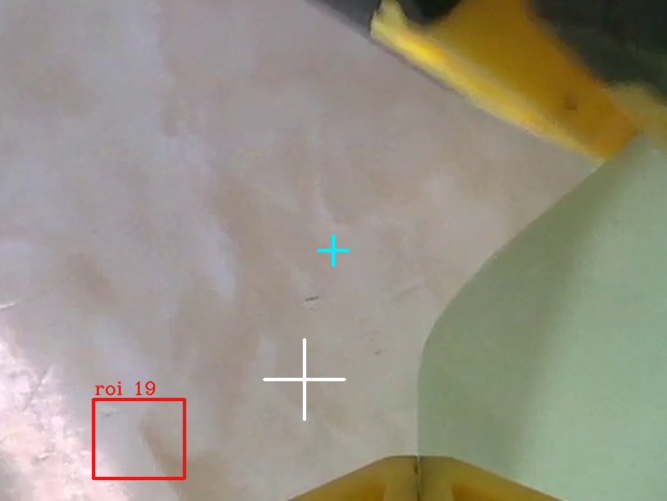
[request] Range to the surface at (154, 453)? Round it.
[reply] I'd estimate 14 centimeters.
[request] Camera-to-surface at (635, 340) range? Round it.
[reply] 13 centimeters, roughly.
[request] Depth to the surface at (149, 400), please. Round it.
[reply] Close to 14 centimeters.
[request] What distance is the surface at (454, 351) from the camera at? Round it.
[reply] 14 centimeters, roughly.
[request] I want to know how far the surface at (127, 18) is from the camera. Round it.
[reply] Roughly 15 centimeters from the viewpoint.
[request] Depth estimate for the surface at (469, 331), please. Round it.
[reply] Maybe 14 centimeters.
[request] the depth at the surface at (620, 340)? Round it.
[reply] The surface at (620, 340) sits about 13 centimeters away.
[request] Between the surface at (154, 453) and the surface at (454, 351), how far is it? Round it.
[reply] They're about 6 centimeters apart.
